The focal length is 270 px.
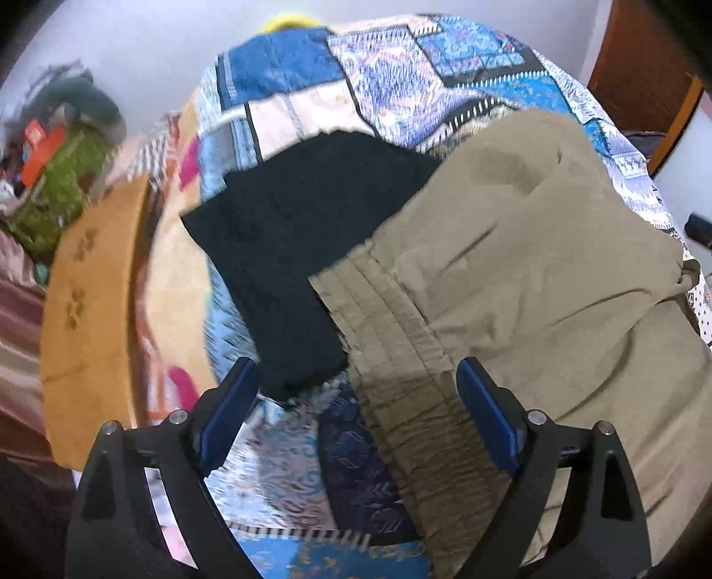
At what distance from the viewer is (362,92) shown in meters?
0.354

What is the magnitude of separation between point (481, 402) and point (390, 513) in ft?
0.295

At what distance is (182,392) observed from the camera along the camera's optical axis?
0.195 m

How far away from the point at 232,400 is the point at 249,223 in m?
0.218

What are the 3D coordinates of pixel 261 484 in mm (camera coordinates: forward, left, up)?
(158, 72, -149)

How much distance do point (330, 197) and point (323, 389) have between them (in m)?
0.186

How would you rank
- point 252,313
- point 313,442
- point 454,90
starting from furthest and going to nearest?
point 454,90 > point 252,313 > point 313,442

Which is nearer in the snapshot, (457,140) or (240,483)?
(240,483)

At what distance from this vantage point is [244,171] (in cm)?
28.8

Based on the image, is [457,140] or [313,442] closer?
[313,442]

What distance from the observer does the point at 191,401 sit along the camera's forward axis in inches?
7.48

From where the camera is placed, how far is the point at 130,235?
0.312 meters

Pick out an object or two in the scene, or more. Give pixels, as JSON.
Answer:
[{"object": "wooden bed board", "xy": [89, 311]}]

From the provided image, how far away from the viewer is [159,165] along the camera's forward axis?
45.5 centimetres

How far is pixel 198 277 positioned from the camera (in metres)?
0.246

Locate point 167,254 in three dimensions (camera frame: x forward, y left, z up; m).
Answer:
(0.259, 0.220, 0.038)

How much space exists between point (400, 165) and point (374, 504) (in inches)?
11.64

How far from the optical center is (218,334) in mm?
208
